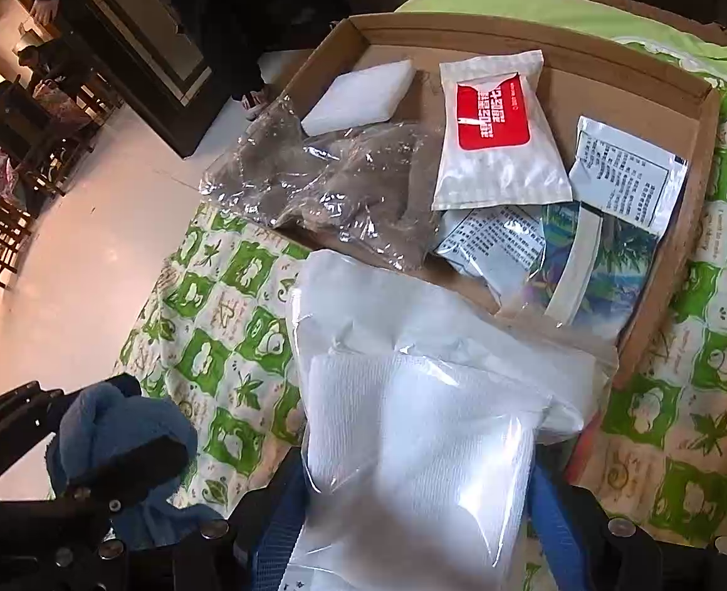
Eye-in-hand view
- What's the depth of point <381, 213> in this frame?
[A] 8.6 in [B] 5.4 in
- A
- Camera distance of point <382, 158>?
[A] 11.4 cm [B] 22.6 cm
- B
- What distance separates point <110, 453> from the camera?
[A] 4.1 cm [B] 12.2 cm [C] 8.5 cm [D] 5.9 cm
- B
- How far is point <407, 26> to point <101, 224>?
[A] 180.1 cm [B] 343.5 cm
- A
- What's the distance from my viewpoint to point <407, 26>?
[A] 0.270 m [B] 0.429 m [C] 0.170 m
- A
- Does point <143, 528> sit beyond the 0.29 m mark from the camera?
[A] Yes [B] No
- B
